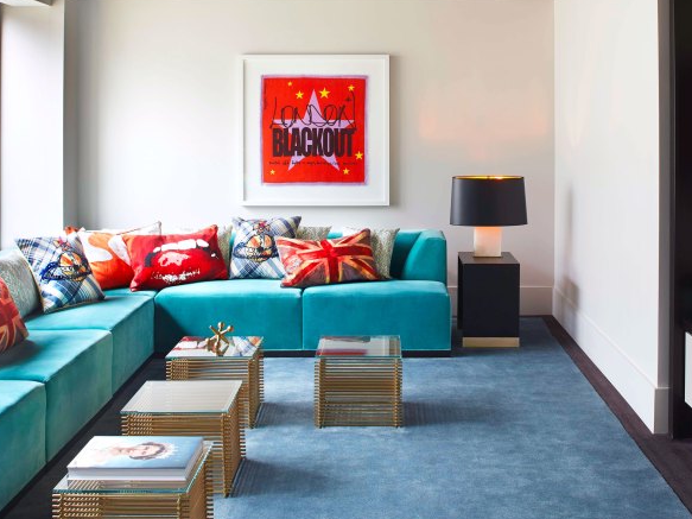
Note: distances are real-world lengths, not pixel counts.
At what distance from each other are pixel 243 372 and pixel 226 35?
3.20 m

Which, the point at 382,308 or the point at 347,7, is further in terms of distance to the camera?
the point at 347,7

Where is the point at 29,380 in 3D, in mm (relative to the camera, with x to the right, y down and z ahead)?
(-1228, 469, 3376)

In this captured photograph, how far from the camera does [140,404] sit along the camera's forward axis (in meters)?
3.26

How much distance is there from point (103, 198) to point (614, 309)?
3794 millimetres

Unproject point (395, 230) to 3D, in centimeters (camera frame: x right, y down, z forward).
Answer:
(34, -19, 590)

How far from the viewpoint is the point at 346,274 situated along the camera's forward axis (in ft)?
18.3

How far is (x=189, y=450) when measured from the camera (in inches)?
103

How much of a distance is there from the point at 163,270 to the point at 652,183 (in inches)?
122

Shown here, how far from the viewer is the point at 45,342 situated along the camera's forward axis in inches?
156

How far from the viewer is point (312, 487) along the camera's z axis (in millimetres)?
3300

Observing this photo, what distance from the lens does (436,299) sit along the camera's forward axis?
5372 mm

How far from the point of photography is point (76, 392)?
3682 mm

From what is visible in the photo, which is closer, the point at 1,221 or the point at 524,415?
the point at 524,415

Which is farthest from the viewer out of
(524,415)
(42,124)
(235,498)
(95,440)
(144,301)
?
(42,124)

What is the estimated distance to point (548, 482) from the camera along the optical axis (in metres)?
3.33

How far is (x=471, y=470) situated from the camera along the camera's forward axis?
3473 millimetres

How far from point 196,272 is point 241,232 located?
1.39 feet

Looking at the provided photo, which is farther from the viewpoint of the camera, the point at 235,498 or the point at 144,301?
the point at 144,301

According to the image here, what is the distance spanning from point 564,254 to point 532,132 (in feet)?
3.14

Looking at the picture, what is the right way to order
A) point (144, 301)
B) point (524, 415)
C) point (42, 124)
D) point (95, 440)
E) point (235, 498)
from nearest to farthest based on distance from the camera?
point (95, 440)
point (235, 498)
point (524, 415)
point (144, 301)
point (42, 124)

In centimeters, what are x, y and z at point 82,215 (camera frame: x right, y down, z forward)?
(-198, -33, 653)

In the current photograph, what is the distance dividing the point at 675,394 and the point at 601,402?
0.67m
